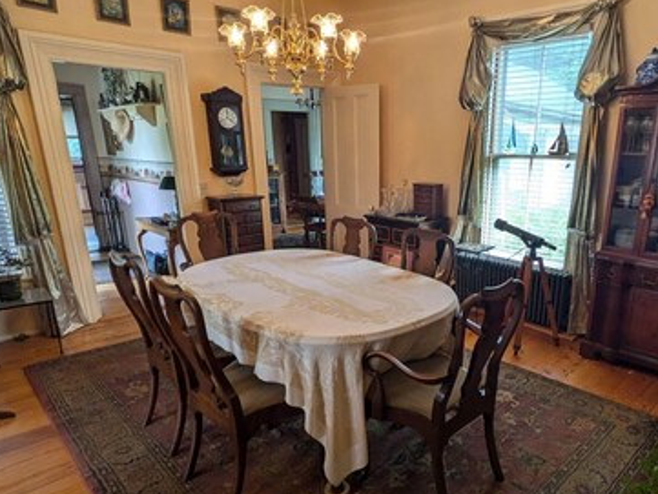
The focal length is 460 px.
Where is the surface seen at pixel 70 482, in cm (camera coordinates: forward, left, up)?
(218, 114, -108)

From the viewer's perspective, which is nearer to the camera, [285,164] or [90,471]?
[90,471]

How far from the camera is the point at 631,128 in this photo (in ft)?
9.07

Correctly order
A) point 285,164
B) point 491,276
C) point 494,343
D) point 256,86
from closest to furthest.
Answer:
point 494,343, point 491,276, point 256,86, point 285,164

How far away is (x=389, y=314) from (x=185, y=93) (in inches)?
130

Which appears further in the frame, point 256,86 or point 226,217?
point 256,86

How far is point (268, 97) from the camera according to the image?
7.18m

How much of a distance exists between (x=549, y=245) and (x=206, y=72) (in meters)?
3.35

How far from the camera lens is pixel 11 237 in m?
3.84

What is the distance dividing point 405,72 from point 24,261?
11.5ft

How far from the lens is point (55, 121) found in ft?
12.6

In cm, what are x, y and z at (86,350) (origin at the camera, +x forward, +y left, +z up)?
(356, 170, -78)

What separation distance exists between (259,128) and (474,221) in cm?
232

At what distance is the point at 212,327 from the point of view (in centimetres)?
228

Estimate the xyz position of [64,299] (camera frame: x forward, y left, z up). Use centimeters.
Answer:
(396, 203, -45)

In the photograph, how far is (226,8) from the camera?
14.7 feet

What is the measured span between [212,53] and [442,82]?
81.8 inches

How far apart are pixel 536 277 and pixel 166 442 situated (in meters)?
2.70

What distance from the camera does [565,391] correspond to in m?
2.53

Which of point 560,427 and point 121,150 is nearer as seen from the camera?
point 560,427

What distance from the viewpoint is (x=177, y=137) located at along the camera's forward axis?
442cm

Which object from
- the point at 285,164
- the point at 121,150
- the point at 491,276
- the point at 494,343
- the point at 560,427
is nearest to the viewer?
the point at 494,343

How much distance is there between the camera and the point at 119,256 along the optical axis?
217cm
